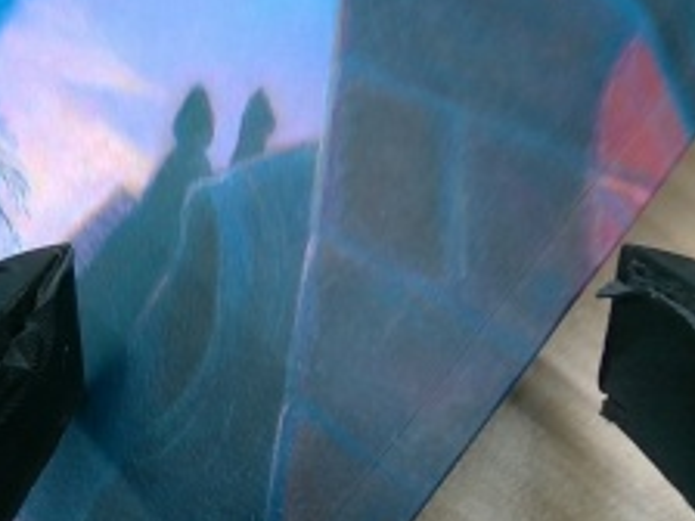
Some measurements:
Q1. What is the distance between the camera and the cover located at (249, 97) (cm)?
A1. approximately 10.7 centimeters

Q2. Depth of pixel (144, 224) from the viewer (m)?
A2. approximately 0.100 meters

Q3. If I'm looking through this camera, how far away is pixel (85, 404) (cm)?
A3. approximately 9.2 centimeters

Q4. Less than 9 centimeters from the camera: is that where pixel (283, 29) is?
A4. no

